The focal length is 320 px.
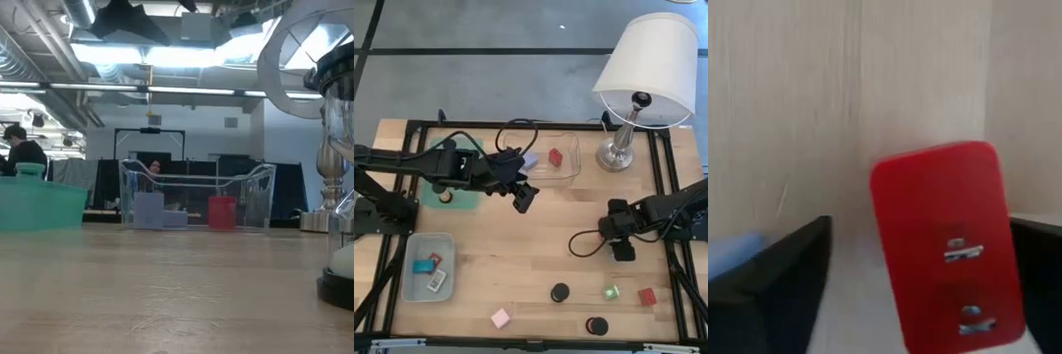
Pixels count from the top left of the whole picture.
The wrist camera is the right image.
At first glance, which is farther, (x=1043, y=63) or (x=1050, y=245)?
(x=1043, y=63)

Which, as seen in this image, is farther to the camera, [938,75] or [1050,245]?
[938,75]

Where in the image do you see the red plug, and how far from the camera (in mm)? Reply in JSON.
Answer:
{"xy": [945, 247], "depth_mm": 73}

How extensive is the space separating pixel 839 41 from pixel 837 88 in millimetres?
17

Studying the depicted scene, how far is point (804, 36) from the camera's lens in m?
0.115

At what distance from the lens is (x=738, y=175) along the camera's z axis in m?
0.120

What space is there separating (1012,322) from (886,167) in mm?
46

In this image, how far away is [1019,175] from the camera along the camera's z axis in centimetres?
12.2

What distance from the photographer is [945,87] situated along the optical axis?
0.387ft

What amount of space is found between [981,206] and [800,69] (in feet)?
0.273

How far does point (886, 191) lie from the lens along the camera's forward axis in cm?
7.2

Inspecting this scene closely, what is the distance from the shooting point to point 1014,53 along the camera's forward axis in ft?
0.383

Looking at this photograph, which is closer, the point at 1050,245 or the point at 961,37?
the point at 1050,245

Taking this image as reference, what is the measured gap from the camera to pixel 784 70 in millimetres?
117

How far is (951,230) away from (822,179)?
0.207 feet

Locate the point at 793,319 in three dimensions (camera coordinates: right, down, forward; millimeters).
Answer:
(-21, 32, 73)

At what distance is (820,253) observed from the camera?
9.3 centimetres

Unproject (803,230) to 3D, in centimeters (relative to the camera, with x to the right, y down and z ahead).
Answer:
(-2.3, 1.5, 9.1)
